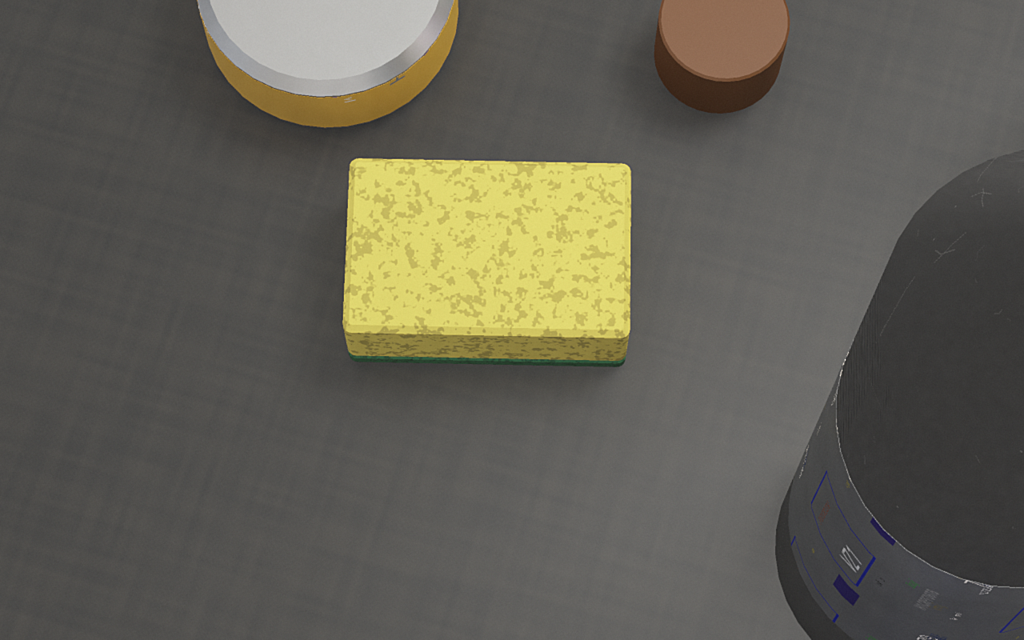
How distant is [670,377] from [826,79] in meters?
0.117

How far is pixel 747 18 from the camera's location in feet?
2.687

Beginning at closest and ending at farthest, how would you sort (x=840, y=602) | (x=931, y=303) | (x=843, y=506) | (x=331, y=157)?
(x=931, y=303), (x=843, y=506), (x=840, y=602), (x=331, y=157)

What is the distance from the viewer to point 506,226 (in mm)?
791

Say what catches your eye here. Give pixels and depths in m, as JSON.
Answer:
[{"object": "cylinder", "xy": [720, 50], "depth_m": 0.815}]

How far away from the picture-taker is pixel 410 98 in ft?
2.735

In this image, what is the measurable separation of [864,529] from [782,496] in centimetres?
14.7

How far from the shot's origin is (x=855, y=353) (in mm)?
614

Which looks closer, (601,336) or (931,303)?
(931,303)

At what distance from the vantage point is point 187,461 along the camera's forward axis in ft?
2.634

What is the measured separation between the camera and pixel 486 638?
0.786 meters

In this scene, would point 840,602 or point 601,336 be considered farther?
point 601,336

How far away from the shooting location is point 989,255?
0.541 meters

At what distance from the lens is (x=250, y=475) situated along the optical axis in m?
0.801

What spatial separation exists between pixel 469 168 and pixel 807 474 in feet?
0.522

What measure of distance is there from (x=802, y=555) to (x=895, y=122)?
0.566ft

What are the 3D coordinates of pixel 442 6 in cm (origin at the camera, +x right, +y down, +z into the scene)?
(-2.3, -10.1, 81.4)

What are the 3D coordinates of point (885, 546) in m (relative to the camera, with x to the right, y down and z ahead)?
(0.096, 0.058, 0.648)
